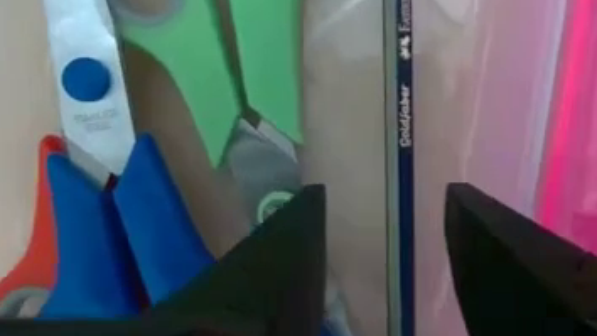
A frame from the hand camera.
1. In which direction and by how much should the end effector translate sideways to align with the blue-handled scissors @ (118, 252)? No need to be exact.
left 6 centimeters
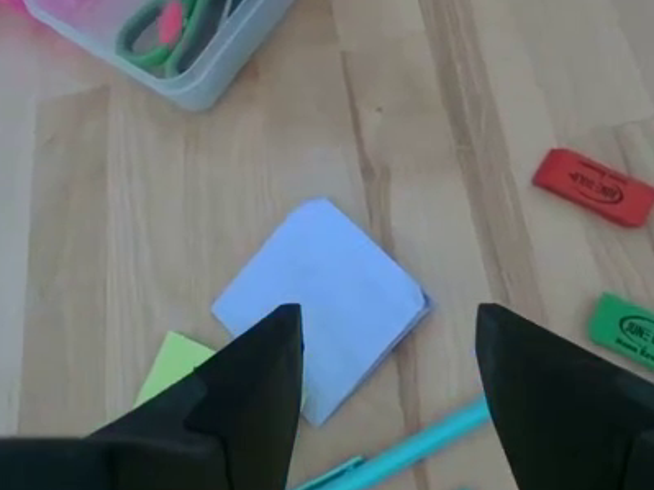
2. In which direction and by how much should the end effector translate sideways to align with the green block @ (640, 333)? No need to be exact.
right 11 centimeters
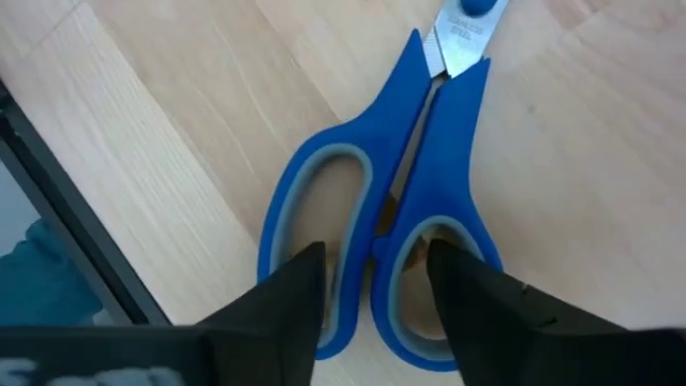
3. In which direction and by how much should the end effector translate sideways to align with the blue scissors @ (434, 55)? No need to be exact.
right 1 centimeter
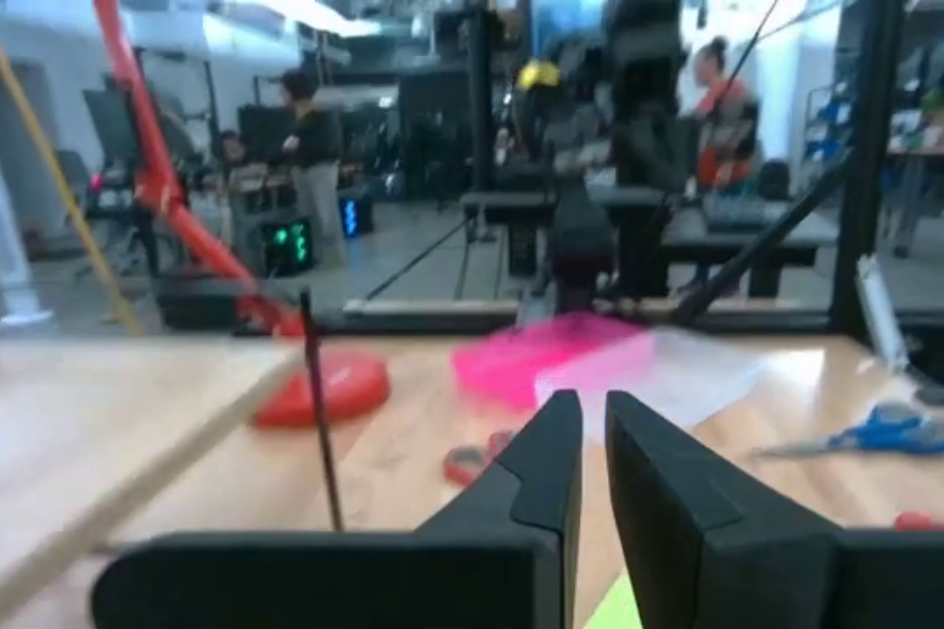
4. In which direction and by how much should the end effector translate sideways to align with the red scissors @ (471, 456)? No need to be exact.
left 7 centimeters
